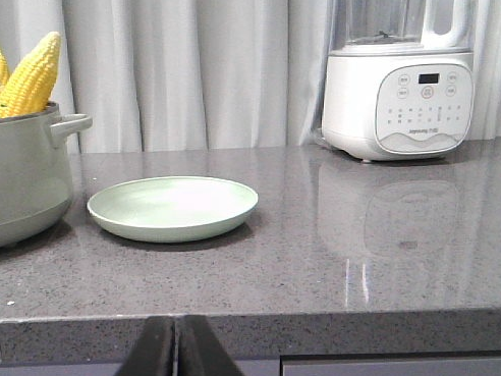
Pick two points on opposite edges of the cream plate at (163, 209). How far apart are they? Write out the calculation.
Real size ≈ 18.3 cm
Opposite edges: (88, 209), (253, 209)
Size in the image = 253 − 88 = 165 px
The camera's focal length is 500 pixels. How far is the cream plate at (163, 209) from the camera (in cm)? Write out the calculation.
Distance = focal length × real size ÷ size in the image = 500 × 18.3 ÷ 165 = 55.5 cm
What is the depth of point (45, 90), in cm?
52.6
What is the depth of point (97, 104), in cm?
97.8
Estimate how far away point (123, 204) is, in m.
0.618
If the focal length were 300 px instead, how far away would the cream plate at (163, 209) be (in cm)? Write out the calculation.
Distance = focal length × real size ÷ size in the image = 300 × 18.3 ÷ 165 = 33.3 cm
